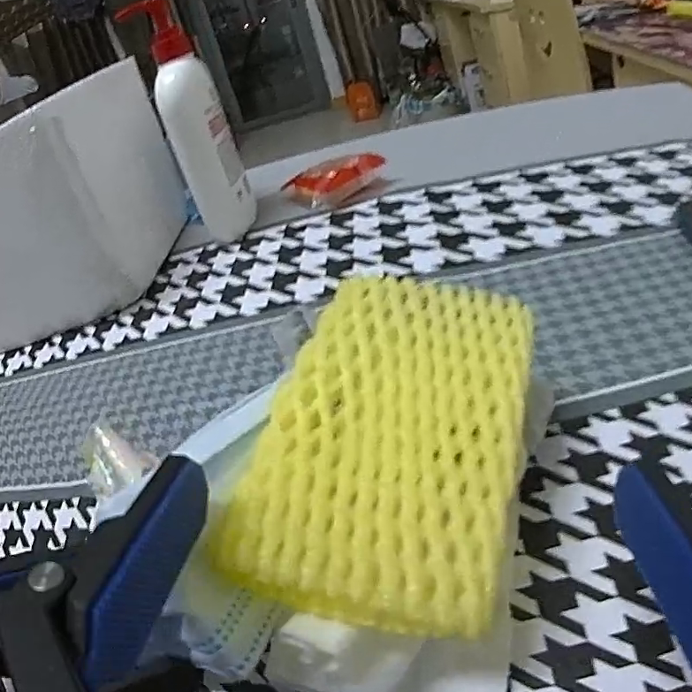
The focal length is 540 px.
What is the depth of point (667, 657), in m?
0.12
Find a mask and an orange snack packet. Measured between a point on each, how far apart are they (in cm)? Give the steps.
Mask: pixel (224, 612), depth ≈ 10.6 cm
Orange snack packet: pixel (334, 174), depth ≈ 40.0 cm
Gap across the image ≈ 17.3 cm
Depth gap = 40.0 - 10.6 = 29.4 cm
Straight-line distance = √(gap across the image² + depth gap²) = √(17.3² + 29.4²) = 34.1 cm
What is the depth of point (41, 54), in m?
3.05
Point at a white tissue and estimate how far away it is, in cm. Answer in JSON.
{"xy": [393, 671], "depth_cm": 11.0}
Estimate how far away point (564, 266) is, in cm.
28.3
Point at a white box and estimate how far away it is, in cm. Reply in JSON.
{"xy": [47, 214], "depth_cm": 29.7}
